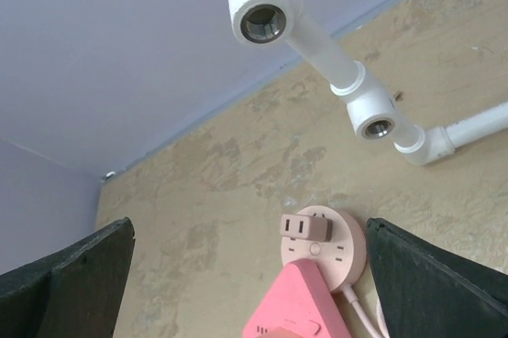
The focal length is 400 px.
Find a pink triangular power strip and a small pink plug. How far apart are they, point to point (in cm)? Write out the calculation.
Pink triangular power strip: at (297, 308), depth ≈ 42.1 cm
Small pink plug: at (305, 227), depth ≈ 41.9 cm
Gap in the image plane ≈ 8.6 cm
Depth gap = 42.1 − 41.9 = 0.2 cm
Straight-line distance = √(gap in the image plane² + depth gap²) = √(8.6² + 0.2²) = 8.6 cm
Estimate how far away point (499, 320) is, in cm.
6.9
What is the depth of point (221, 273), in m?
0.587
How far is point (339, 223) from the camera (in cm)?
44.0
